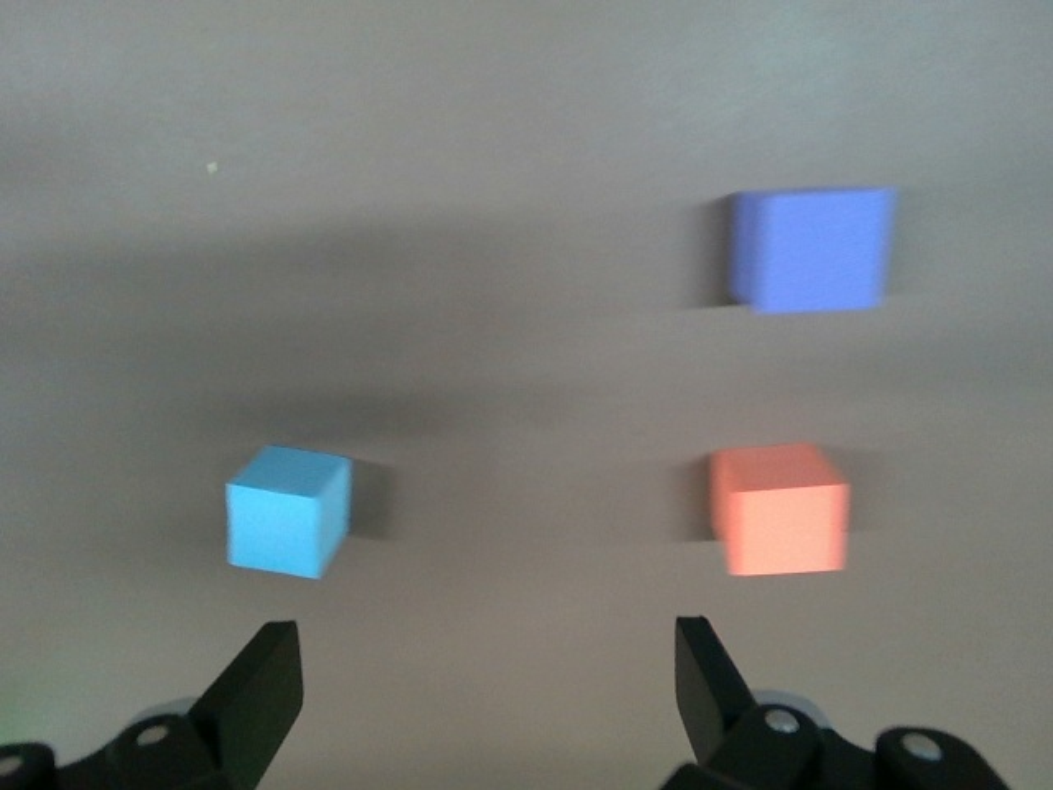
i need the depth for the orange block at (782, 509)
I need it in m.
0.379 meters

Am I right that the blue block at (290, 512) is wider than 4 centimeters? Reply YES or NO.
YES

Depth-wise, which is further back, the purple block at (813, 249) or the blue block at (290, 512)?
the blue block

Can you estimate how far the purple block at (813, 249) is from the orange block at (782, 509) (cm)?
15.3 centimeters

